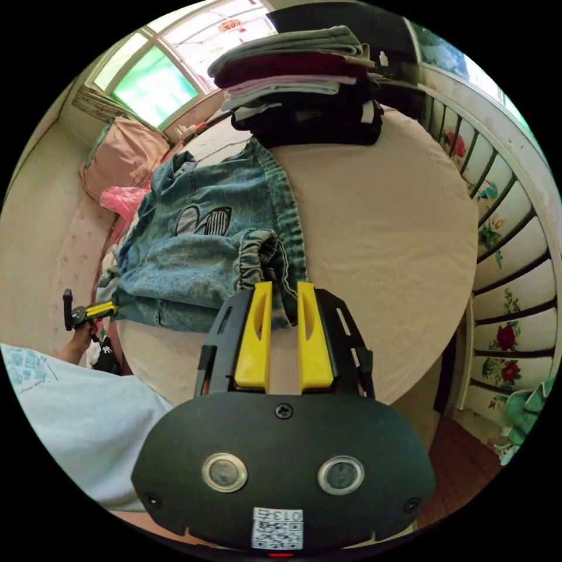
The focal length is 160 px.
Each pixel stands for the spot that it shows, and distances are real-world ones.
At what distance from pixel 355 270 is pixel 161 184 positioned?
28.31 inches

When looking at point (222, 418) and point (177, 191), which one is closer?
point (222, 418)

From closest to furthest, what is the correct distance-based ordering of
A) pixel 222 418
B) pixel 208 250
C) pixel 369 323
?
pixel 222 418 → pixel 369 323 → pixel 208 250

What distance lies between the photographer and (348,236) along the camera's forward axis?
0.798ft

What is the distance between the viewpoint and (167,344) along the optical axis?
32.0 cm

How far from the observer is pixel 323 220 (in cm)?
26.4

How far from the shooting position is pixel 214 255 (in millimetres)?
292

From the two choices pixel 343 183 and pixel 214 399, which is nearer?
pixel 214 399

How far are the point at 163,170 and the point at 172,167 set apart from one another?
46mm

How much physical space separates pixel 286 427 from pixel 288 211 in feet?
0.938

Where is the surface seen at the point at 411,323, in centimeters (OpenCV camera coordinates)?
(18.0, 5.2, 18.2)

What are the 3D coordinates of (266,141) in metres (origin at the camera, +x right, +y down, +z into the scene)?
(-0.046, -0.411, 0.358)

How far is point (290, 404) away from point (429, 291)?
0.254 meters

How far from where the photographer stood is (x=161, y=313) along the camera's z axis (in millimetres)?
275

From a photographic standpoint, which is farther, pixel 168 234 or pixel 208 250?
pixel 168 234

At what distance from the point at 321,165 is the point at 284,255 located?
0.241 metres

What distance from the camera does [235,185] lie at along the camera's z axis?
329 millimetres

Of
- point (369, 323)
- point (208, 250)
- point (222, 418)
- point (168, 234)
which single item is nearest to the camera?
point (222, 418)

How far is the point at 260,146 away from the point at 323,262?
1.205ft

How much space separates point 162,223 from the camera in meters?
0.431

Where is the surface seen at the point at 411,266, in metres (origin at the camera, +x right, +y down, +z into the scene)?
(0.194, -0.030, 0.199)

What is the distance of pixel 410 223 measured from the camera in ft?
0.695

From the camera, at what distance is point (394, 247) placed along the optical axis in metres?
0.214
